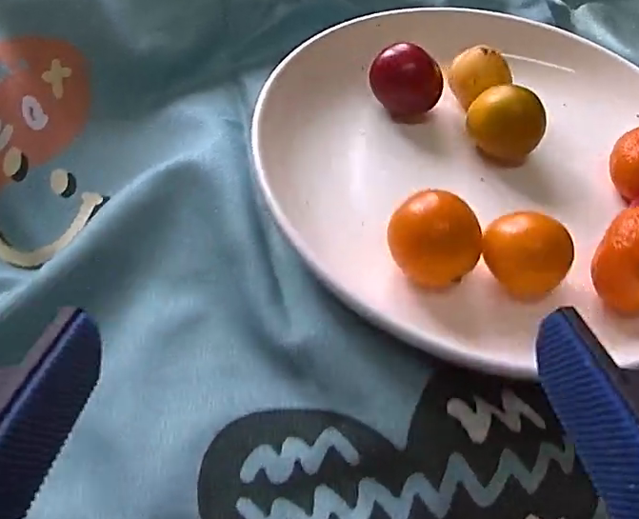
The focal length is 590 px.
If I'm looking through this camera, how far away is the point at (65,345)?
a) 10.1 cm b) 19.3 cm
a
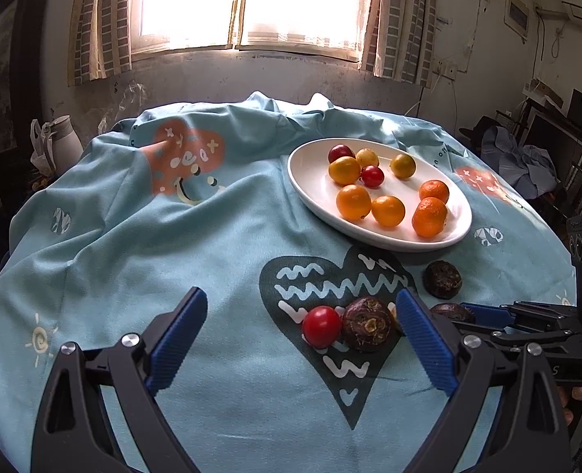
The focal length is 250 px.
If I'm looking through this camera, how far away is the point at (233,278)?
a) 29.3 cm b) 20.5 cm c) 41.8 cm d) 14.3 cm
b
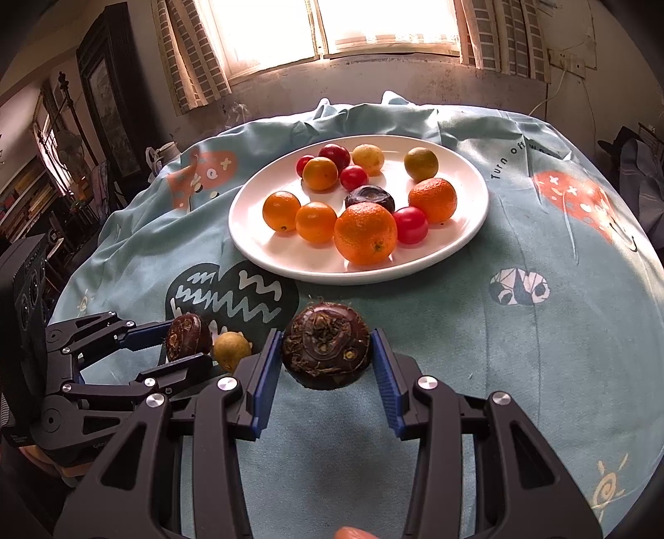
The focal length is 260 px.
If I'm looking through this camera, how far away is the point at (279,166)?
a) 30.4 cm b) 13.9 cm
a
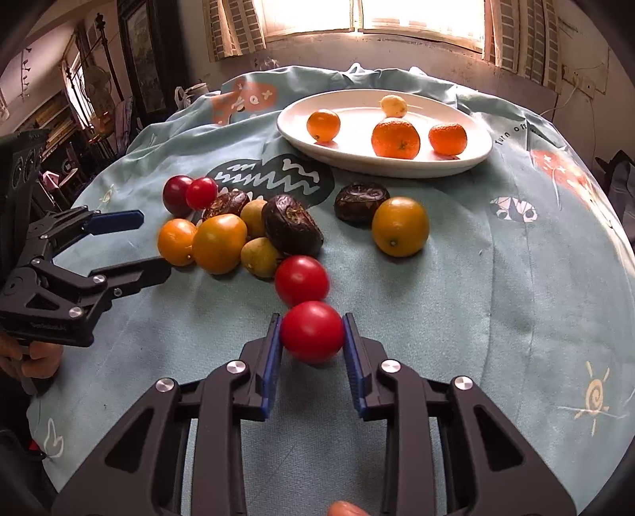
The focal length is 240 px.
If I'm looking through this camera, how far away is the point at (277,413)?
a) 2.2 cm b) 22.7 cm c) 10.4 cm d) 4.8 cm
c
